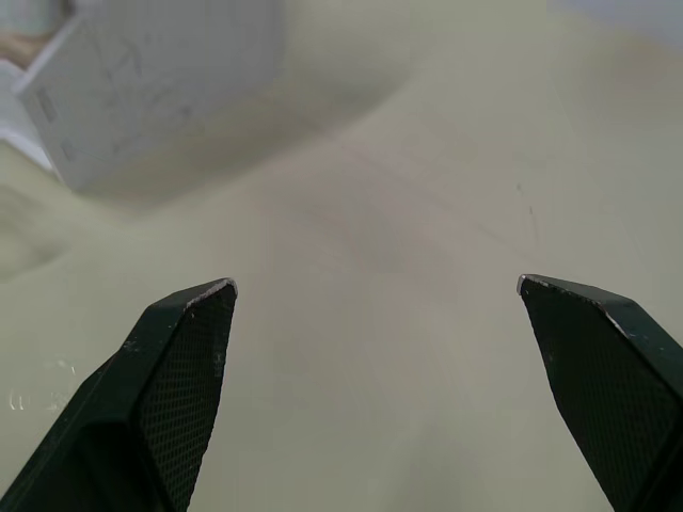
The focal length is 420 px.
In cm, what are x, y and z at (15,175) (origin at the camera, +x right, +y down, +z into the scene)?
(-18.5, -4.3, 23.3)

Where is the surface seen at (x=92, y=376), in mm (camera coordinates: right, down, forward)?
(-39, 19, 63)

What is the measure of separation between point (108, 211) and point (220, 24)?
0.441ft

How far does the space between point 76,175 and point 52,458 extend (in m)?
0.221

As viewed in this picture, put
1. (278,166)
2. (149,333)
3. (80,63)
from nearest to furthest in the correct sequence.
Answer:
(149,333)
(80,63)
(278,166)

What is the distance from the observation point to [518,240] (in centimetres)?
26.6

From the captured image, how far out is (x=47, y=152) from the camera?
21.0 cm

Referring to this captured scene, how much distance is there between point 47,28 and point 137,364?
0.631ft

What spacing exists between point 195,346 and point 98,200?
19.8cm

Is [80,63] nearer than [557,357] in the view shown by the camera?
No

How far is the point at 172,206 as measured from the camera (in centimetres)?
23.9

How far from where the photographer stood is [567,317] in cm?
8.2

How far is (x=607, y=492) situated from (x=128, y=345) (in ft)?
0.270

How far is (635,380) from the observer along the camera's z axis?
63 millimetres

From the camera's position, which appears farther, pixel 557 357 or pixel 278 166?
pixel 278 166

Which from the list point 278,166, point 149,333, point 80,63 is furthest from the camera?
point 278,166

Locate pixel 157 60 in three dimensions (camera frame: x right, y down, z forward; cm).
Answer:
(-10.6, -10.8, 23.5)

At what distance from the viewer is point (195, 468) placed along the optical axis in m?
0.073

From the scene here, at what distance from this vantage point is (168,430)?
0.063 meters

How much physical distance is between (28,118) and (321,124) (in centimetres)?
17.3

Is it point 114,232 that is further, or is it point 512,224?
point 512,224

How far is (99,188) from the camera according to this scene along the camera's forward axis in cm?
23.8

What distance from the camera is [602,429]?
71mm
